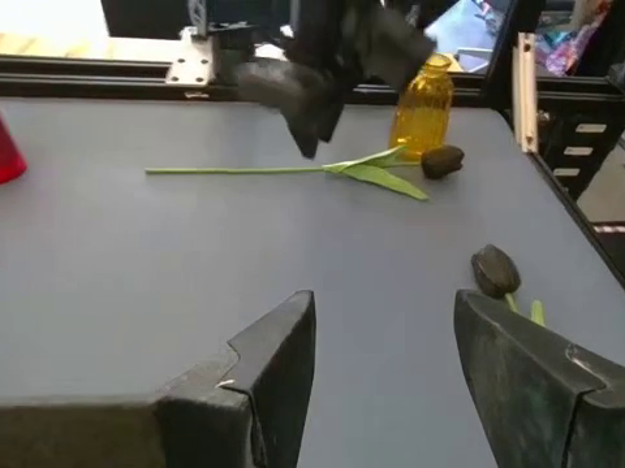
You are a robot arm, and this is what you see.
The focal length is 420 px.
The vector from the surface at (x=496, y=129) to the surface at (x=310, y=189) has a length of 290 mm.
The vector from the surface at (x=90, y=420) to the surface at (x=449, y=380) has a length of 298 mm.
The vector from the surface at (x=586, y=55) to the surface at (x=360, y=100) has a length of 2436 mm.
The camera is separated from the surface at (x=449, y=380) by 295 mm.
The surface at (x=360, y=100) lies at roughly 573 mm from the camera.
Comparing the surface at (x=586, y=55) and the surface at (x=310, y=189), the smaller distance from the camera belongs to the surface at (x=310, y=189).
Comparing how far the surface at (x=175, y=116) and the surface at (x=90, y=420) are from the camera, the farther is the surface at (x=175, y=116).
